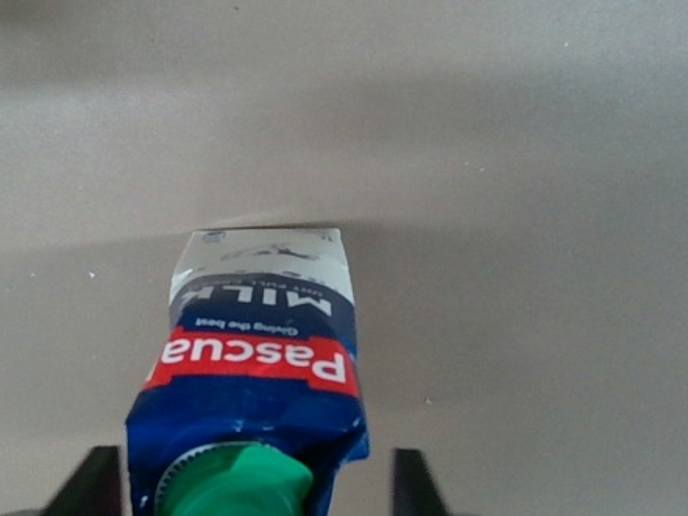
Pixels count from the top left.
1. Which one's nearer, the point at 269,502 or the point at 585,477?
(a) the point at 269,502
(b) the point at 585,477
a
2. Which of these is closer to the viewer: the point at 183,418 or the point at 47,172?
(a) the point at 183,418
(b) the point at 47,172
a
3. Distance, the point at 183,418 to the point at 47,172?
(a) 0.205 m
(b) 0.431 m
a
4. what is distance of the point at 645,265 to the camera
(a) 0.336 m
(b) 0.472 m
(c) 0.239 m
a
5. What's the distance to the point at 173,137 from the camera position?
(a) 0.288 m
(b) 0.150 m
(c) 0.552 m
(d) 1.058 m
a
6. What distance separates the point at 31,431 from the camera?
(a) 0.180 m
(b) 0.323 m
b
7. Any idea how far the point at 173,137 is from the point at 645,265?
(a) 0.255 m
(b) 0.954 m
(c) 0.494 m
a
8. Q: distance between the point at 269,502 and the point at 31,431?
(a) 0.370 m
(b) 0.179 m
(c) 0.533 m
(d) 0.257 m
d
